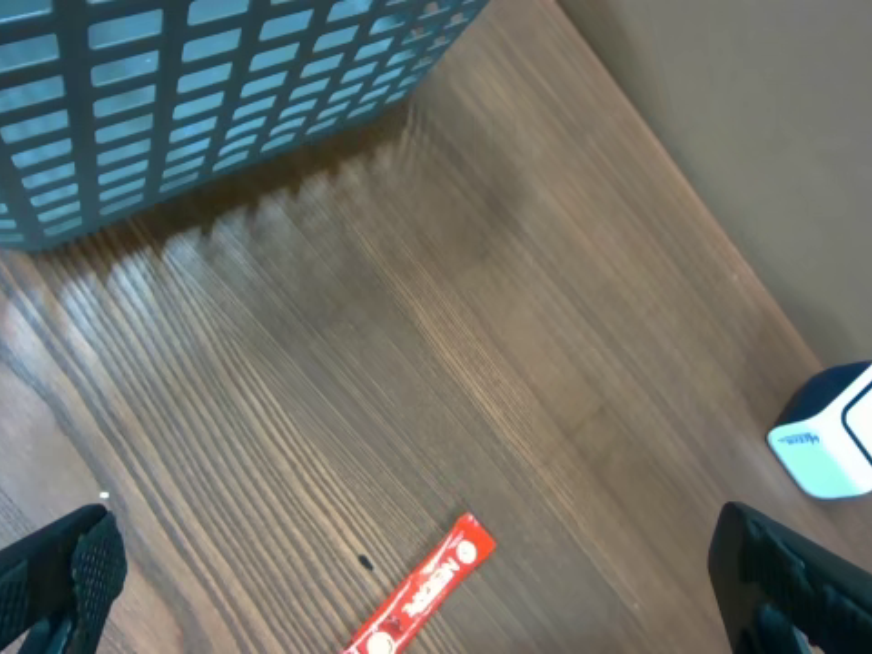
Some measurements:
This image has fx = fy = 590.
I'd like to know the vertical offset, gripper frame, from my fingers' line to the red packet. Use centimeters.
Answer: down: 25.2 cm
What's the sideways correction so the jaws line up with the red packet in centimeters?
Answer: right: 3.5 cm
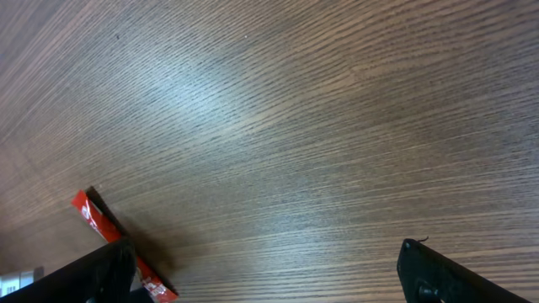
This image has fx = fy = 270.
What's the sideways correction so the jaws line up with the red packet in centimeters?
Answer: left: 17.4 cm
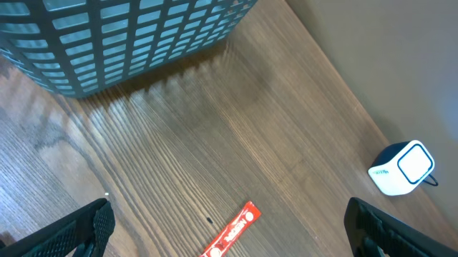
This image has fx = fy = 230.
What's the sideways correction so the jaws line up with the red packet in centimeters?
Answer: left: 2.0 cm
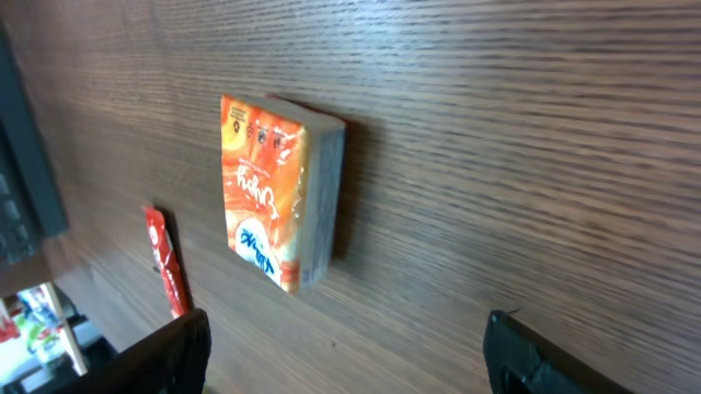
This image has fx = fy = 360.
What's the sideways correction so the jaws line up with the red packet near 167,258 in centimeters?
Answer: left: 14.4 cm
